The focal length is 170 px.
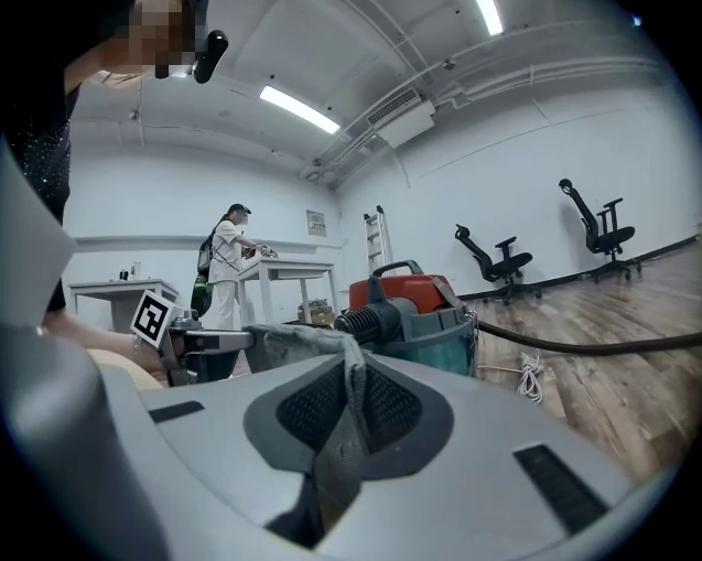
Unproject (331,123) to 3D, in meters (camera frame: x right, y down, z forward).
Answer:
(-0.311, -2.424, 1.994)

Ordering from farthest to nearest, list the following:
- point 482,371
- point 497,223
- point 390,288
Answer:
point 497,223, point 482,371, point 390,288

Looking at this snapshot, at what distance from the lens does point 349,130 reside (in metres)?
2.597

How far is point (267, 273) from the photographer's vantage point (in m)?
1.206

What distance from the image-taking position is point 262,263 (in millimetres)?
1185

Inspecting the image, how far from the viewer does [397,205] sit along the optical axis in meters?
3.001

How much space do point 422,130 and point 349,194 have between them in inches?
83.90

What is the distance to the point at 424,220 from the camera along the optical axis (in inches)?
105.01

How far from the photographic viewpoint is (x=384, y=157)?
10.008 ft

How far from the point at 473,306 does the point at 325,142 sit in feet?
13.000

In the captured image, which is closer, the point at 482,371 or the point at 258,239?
the point at 482,371

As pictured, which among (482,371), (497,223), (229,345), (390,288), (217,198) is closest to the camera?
(229,345)

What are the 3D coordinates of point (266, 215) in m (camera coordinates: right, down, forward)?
(-1.581, -1.208, 2.786)

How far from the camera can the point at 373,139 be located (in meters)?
2.846

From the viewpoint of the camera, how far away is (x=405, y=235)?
2.953 meters

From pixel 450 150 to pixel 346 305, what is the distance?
3.754 m

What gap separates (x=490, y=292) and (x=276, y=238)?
3.689 m

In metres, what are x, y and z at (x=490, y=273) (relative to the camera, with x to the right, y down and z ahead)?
(1.768, -0.079, 1.737)

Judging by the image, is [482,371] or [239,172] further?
[239,172]

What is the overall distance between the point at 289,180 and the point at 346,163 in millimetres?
1411

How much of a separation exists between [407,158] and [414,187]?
0.688 m

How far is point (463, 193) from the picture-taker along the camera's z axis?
7.076ft

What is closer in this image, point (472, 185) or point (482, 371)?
point (482, 371)
